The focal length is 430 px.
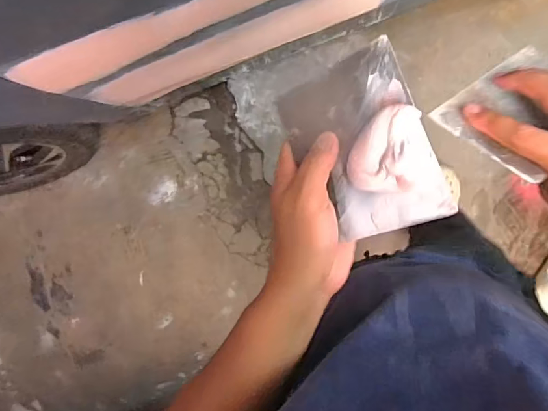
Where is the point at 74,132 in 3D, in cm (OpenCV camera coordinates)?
(-56.1, -20.5, 119.2)

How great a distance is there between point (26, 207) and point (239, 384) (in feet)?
4.770

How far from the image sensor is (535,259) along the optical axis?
136.9cm

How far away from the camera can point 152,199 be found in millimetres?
1494

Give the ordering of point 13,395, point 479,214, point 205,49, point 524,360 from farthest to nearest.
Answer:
point 13,395, point 479,214, point 205,49, point 524,360

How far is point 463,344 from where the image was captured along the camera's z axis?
1.089ft

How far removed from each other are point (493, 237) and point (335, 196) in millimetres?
1260

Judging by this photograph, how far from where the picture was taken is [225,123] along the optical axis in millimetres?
1486

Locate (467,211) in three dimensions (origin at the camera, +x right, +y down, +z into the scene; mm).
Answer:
(644, 19, 1475)

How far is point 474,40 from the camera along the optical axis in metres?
1.440

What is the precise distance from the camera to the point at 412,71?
151.0 cm

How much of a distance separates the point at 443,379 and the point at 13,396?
187.5 cm

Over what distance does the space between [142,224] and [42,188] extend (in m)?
0.378

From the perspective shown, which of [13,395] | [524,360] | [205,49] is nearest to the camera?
[524,360]

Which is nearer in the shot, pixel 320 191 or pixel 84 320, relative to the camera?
pixel 320 191

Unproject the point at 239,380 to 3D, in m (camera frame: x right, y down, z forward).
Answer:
(-0.028, 0.140, 0.345)

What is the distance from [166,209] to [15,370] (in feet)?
3.004

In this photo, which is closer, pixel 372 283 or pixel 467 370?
pixel 467 370

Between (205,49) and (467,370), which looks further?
(205,49)

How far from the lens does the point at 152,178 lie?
1.548 meters

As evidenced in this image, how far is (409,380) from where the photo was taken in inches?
12.26

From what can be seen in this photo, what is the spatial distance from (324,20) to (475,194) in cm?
83.0

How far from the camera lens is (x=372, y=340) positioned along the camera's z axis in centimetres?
34.7
